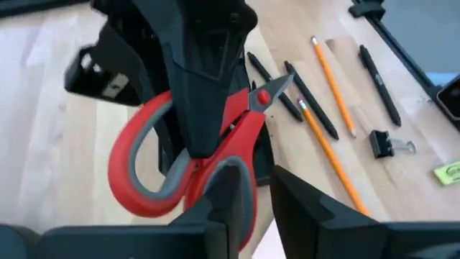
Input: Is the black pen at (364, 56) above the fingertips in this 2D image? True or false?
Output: true
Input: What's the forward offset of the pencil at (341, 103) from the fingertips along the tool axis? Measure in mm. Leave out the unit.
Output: 214
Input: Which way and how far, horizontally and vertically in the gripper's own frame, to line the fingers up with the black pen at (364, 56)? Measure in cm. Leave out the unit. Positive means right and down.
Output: 19.0, -4.3
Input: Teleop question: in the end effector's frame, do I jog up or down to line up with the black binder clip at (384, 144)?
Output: down
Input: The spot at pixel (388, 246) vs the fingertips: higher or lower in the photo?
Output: lower
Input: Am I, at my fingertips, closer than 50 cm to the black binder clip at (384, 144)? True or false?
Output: true
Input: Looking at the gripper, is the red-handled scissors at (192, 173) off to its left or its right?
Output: left
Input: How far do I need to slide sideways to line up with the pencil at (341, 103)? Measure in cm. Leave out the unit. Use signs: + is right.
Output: 13.8
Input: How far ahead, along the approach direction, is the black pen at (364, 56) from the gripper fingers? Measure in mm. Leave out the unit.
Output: 272
